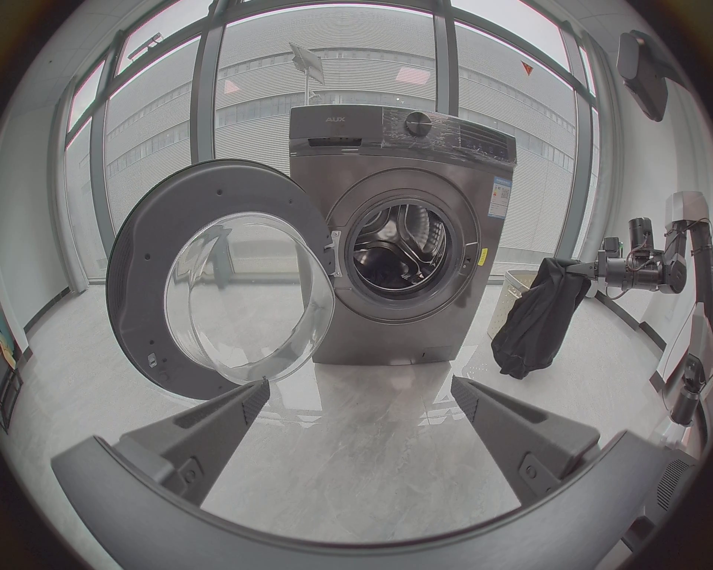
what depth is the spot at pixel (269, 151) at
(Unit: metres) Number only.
1.007

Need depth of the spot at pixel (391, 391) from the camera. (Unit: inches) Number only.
25.1

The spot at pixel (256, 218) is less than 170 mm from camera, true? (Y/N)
N

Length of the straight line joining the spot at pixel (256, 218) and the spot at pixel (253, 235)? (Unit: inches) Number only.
1.2

